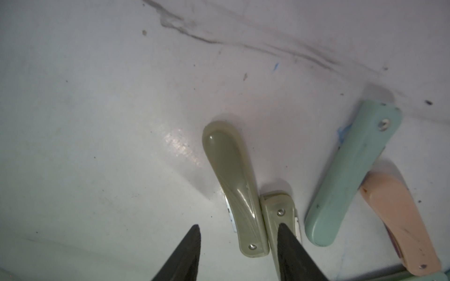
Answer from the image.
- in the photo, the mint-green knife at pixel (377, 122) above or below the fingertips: above
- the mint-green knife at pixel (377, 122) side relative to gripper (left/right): right
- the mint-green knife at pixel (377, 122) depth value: 8.6 centimetres
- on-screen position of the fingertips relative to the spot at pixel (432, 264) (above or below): above
